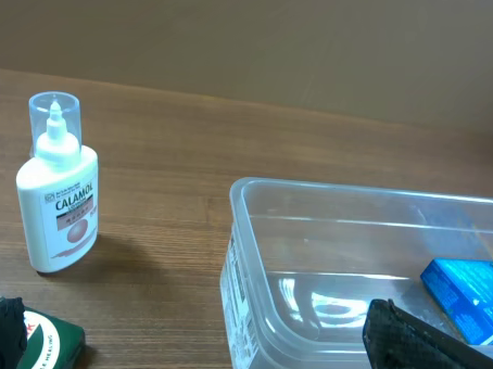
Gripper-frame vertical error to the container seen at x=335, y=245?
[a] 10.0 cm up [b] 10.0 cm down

[b] 10.0 cm down

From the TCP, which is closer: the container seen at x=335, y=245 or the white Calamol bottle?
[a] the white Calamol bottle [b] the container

[a] the white Calamol bottle

